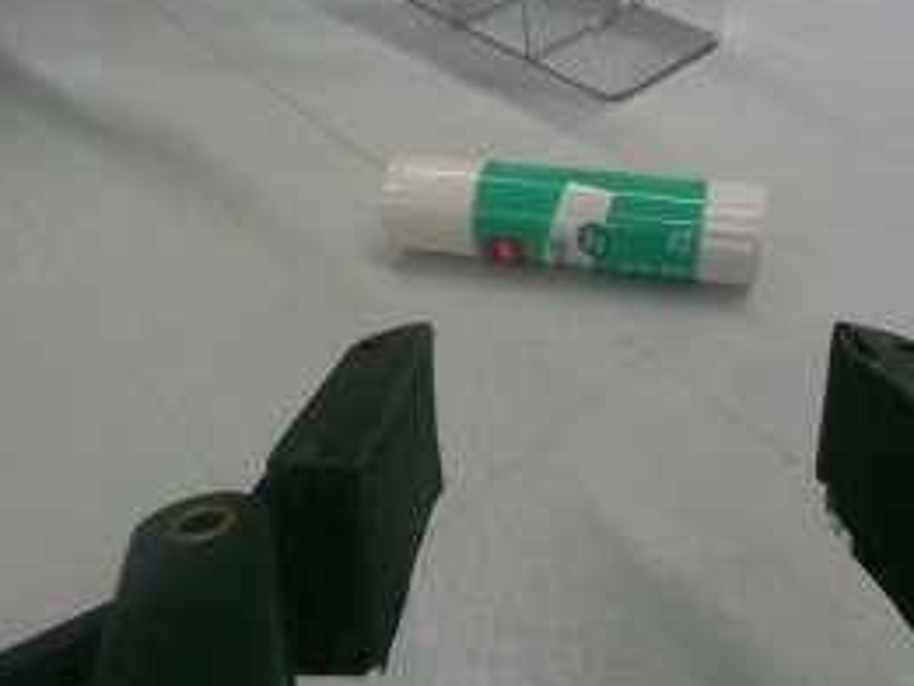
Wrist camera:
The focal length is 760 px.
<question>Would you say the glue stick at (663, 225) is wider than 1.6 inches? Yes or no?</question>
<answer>no</answer>
